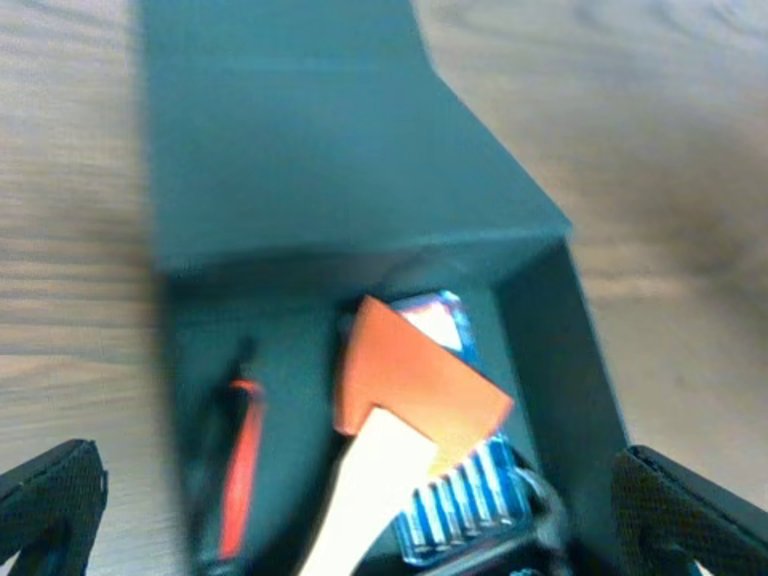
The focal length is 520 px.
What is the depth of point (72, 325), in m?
0.26
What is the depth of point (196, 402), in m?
0.26
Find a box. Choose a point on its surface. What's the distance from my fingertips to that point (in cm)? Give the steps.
Where the fingertips would meet: pixel (354, 473), depth ≈ 9.5 cm
Box: pixel (343, 191), depth ≈ 24.8 cm
Forward = object depth - fingertip depth = 24.8 - 9.5 = 15.3 cm
Right of the fingertips ≈ -0.7 cm
Down from the fingertips ≈ -8.1 cm
Straight-line distance = sqrt(forward^2 + right^2 + down^2) = sqrt(15.3^2 + (-0.7)^2 + (-8.1)^2) = 17.3 cm
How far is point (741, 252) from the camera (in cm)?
41.1
